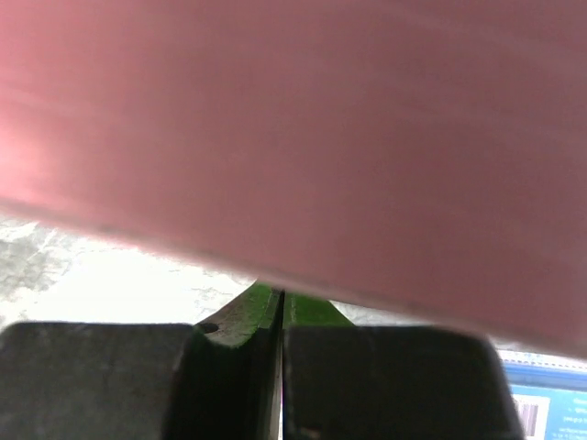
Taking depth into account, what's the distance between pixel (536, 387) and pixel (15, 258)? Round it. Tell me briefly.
They're about 31 cm apart.
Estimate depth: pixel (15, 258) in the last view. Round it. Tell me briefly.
It's 21 cm away.
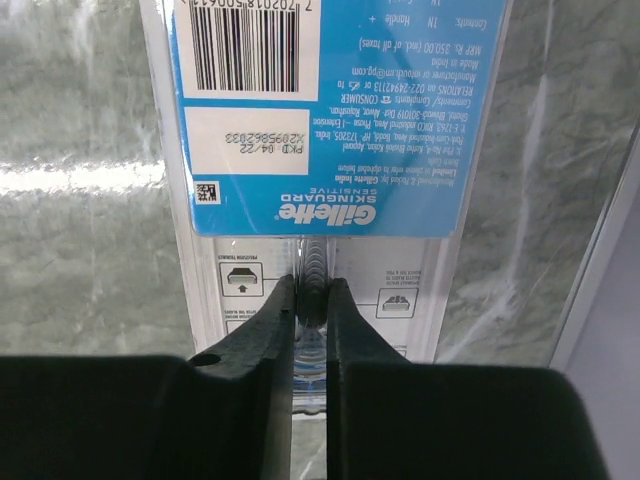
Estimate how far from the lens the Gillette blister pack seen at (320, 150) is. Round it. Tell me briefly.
That's 11 cm.
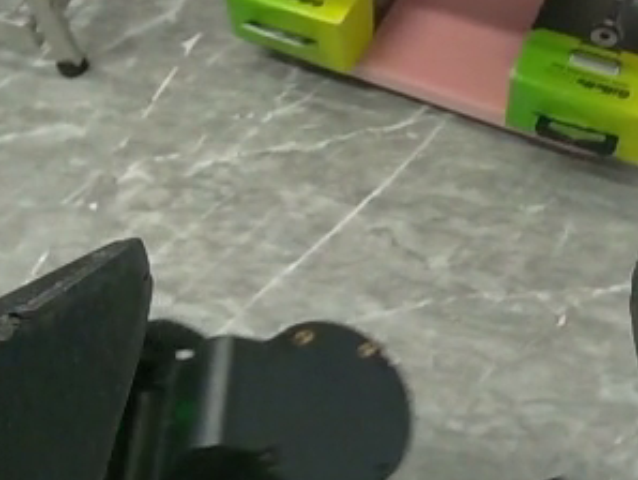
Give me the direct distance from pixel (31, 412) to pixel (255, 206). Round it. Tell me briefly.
That's roughly 49 cm.
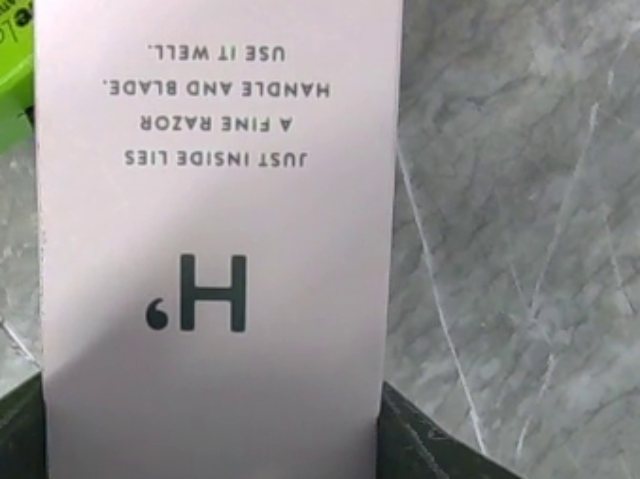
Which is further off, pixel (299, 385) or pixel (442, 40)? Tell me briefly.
Pixel (442, 40) is more distant.
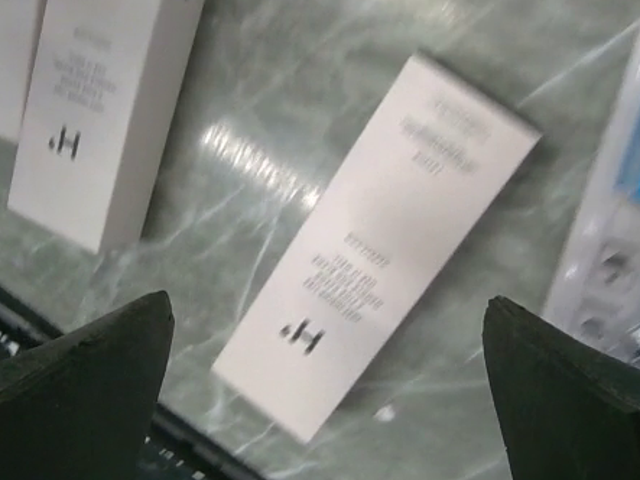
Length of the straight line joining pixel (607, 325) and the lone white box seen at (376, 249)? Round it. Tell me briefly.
Roughly 11 cm.
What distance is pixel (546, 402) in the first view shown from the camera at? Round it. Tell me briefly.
Estimated at 20 cm.
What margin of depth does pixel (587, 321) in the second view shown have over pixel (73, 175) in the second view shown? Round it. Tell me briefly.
The gap is 7 cm.
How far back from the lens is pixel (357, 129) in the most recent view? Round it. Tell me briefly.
Close to 25 cm.
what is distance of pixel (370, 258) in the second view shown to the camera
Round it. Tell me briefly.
Somewhere near 15 cm.
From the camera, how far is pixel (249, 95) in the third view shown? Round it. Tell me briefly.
65 cm from the camera.
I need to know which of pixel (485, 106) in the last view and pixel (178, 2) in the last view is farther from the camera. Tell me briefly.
Pixel (178, 2) in the last view is deeper.
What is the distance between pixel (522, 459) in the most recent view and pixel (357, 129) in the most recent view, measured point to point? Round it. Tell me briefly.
Around 17 cm.
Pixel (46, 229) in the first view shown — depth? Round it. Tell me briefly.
It's about 21 cm away.
